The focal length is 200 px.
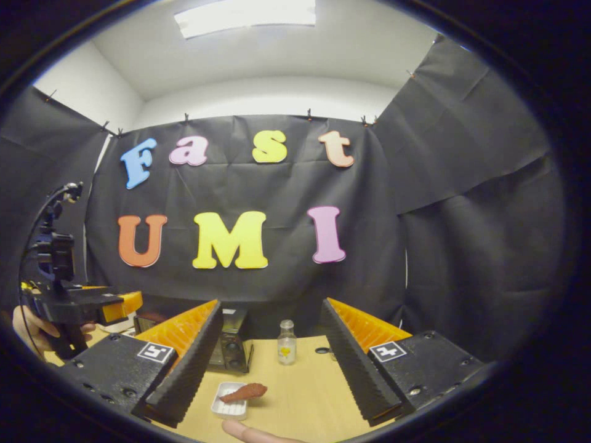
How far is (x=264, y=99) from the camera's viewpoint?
5.260 feet

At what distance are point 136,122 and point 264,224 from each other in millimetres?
2171

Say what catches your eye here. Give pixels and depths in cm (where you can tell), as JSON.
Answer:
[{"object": "small white dish", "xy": [231, 406]}, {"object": "oven", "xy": [233, 346], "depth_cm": 41.0}, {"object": "bottle", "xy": [287, 343], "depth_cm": 50.4}]

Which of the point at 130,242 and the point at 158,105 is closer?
the point at 130,242

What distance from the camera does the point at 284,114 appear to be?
45.57 inches

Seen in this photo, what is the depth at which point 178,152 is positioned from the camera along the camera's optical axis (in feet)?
3.166

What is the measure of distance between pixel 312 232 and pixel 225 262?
45.4cm

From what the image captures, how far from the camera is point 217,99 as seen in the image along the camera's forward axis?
1.579 m

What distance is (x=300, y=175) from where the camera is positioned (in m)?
1.047

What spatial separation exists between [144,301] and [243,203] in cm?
79.3

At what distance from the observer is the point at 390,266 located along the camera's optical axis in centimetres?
95.5

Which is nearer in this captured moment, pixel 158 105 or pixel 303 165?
pixel 303 165

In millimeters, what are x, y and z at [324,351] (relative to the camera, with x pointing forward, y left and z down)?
(587, -130, 543)

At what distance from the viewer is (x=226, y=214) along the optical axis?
95.6 centimetres

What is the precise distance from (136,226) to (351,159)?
1.298m

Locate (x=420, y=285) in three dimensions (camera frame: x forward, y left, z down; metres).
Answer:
(0.803, -0.640, 0.352)

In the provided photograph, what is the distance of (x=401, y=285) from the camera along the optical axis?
0.934m
